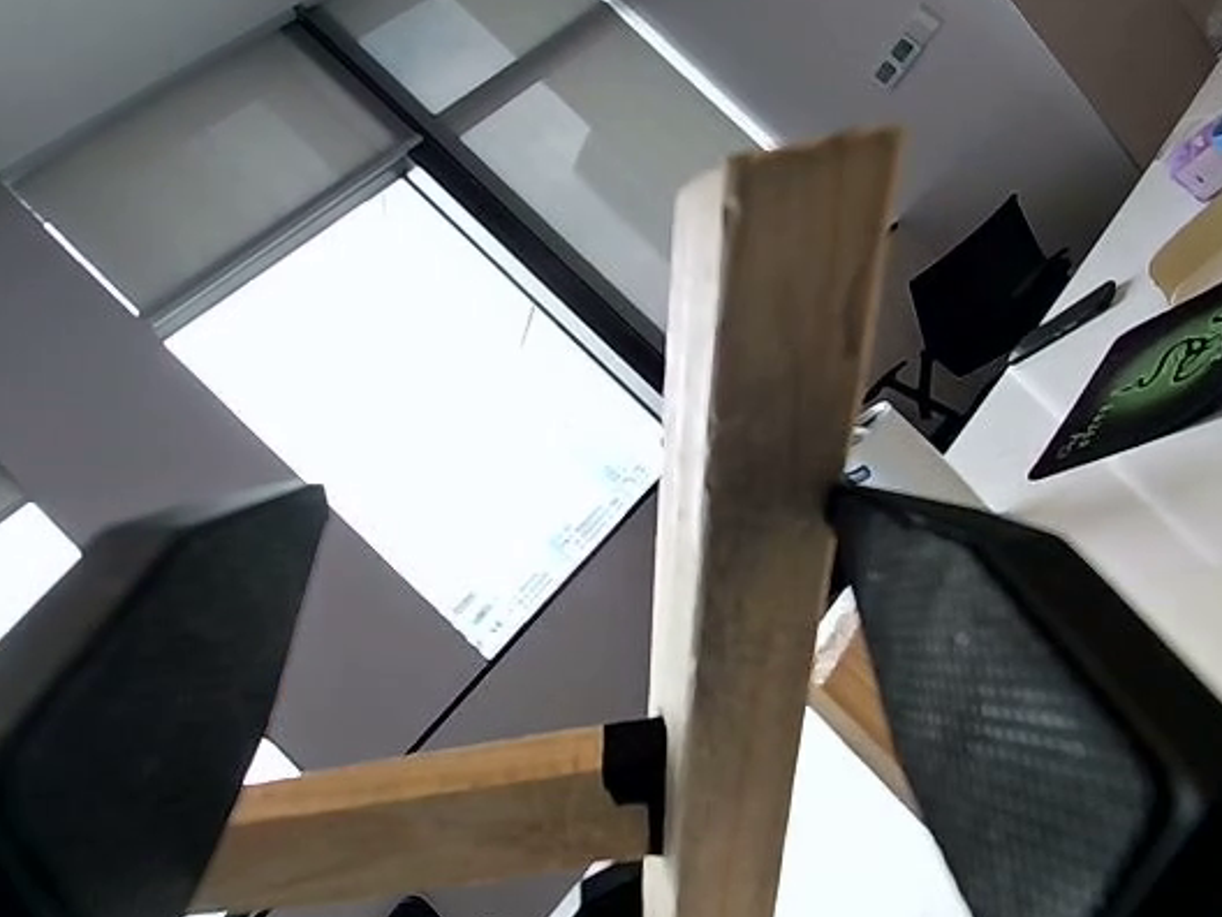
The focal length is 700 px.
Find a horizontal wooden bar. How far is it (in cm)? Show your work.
Position in the image: (517, 807)
Edge pixels: (416, 755), (437, 885)
Size in pixels = √((437 - 416)² + (885 - 755)²) = 132 px
Actual size ≈ 2.8 cm
Distance = focal length · actual size / size in pixels = 700 · 2.8 / 132 = 14.8 cm
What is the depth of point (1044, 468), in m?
0.752
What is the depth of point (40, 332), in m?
1.674
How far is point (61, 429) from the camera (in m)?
1.642
